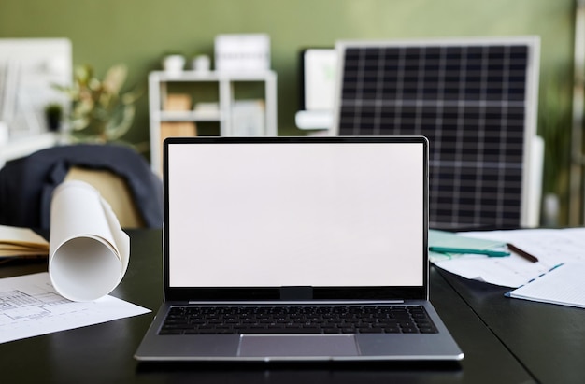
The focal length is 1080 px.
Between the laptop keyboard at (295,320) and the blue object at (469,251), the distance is 42 cm.
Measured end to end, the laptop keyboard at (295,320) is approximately 31 cm.
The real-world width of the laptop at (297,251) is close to 32 cm.
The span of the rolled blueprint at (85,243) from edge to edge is 10 cm.
